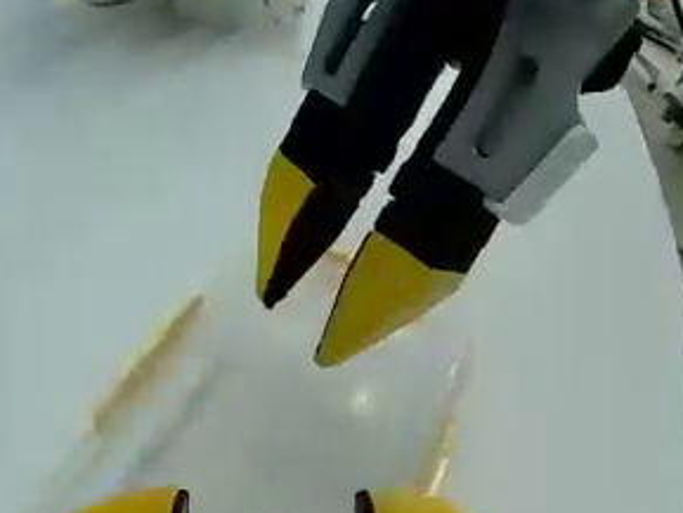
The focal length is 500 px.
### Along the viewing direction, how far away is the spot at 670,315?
33.1 cm

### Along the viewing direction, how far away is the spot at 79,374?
22.6 cm

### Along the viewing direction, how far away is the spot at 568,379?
27.6 cm

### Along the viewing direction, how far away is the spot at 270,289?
15.9 cm

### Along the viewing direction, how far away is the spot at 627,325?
31.6 cm

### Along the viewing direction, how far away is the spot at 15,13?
57.7 cm

